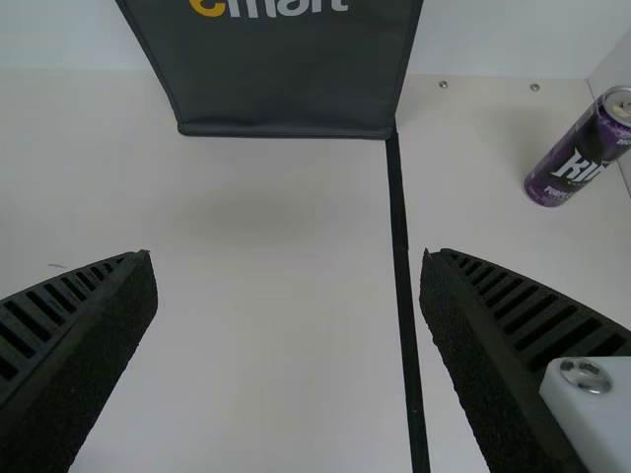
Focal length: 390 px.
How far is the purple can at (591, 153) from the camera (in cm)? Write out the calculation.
Actual span: about 5.6 cm
Opposite edges: (568, 130), (606, 167)
Span in pixels = sqrt((606 - 568)^2 + (167 - 130)^2) = 53 px
Distance from the camera = focal length * actual span / span in pixels = 390 * 5.6 / 53 = 41.2 cm
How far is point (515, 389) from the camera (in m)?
0.065
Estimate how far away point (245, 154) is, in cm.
52.6
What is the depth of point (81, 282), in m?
0.093
